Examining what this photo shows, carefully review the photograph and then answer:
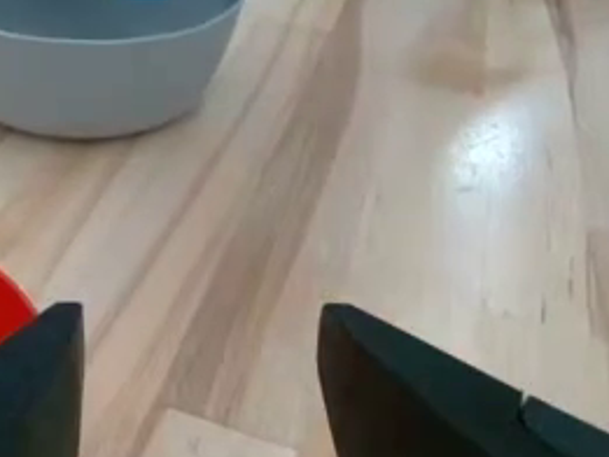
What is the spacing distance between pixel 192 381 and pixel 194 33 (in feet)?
0.533

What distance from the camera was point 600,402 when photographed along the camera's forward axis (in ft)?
0.950

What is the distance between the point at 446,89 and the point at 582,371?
0.718 ft

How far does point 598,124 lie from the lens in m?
0.468

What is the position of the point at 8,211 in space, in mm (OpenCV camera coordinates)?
(-125, -7, 304)

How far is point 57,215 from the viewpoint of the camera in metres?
0.309

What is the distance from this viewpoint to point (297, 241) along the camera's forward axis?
0.326 m

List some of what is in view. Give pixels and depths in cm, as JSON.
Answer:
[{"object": "grey bowl", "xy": [73, 45], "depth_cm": 30.7}]

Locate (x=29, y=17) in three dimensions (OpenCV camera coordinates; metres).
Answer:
(-0.166, -0.129, 0.433)

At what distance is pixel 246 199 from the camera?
1.127 ft

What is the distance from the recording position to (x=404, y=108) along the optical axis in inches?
17.49

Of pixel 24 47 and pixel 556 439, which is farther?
pixel 24 47

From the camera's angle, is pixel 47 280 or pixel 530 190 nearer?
pixel 47 280

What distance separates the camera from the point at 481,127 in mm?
441

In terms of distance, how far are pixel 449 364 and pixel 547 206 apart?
0.315 metres

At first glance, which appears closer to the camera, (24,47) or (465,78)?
(24,47)

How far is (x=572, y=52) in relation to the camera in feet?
1.804

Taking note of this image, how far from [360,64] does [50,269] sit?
26.8cm
